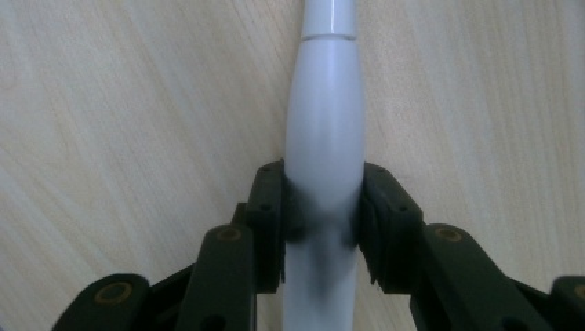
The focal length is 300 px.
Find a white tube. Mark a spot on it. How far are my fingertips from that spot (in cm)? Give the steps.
Where the fingertips would meet: pixel (315, 182), depth ≈ 11.2 cm
White tube: pixel (323, 155), depth ≈ 7.9 cm
Ahead = object depth - fingertip depth = 7.9 - 11.2 = -3.3 cm
Right of the fingertips ≈ -0.1 cm
Down from the fingertips ≈ -0.9 cm
Distance = sqrt(ahead^2 + right^2 + down^2) = sqrt((-3.3)^2 + (-0.1)^2 + (-0.9)^2) = 3.4 cm
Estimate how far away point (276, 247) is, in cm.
7.2
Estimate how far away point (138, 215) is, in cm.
11.6
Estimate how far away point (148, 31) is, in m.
0.097
